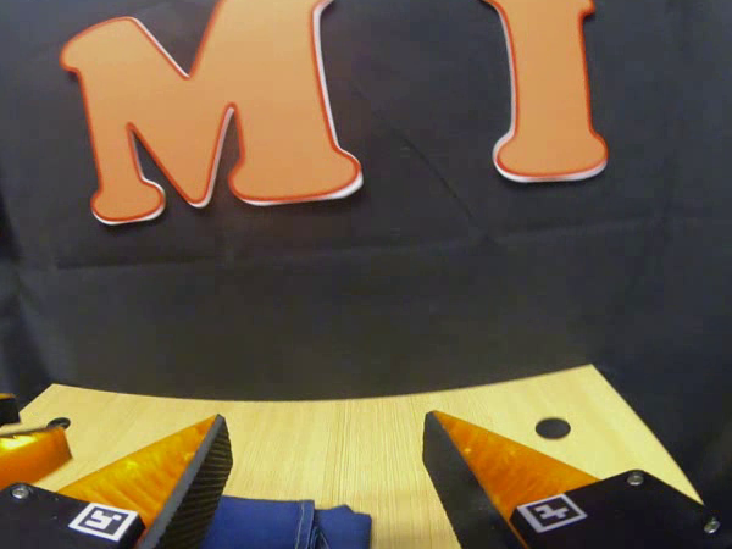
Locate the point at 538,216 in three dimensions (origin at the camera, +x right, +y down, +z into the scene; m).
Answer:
(0.216, -0.078, 0.448)

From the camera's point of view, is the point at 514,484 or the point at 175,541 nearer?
the point at 175,541

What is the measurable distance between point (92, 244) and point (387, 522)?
22.43 inches

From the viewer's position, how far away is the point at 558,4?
30.2cm

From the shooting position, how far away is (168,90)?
0.347 meters

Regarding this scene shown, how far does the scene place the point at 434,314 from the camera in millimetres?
527

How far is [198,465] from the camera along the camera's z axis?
0.103 metres

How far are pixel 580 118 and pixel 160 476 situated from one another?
1.662 ft

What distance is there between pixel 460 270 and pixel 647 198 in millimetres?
305

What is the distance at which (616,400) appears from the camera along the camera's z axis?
1.716 ft

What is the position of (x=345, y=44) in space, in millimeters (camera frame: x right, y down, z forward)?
(-13, -264, 335)

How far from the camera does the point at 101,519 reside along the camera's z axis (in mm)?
58

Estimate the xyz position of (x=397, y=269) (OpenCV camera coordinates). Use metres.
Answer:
(0.039, -0.007, 0.482)

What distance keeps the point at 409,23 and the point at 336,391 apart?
590 millimetres

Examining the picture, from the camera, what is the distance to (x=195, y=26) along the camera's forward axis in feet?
1.021

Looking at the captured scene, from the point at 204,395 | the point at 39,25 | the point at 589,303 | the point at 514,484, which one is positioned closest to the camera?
the point at 514,484

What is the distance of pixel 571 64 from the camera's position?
34.2 centimetres

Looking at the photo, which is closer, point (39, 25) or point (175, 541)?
point (175, 541)

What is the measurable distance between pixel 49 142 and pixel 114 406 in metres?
0.554

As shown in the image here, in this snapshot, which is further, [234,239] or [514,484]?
[234,239]

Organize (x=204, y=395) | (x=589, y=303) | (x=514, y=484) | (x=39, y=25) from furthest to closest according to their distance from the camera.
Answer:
1. (x=204, y=395)
2. (x=589, y=303)
3. (x=39, y=25)
4. (x=514, y=484)

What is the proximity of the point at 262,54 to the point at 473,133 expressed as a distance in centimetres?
24.4

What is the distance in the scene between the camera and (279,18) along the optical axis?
31.4 cm
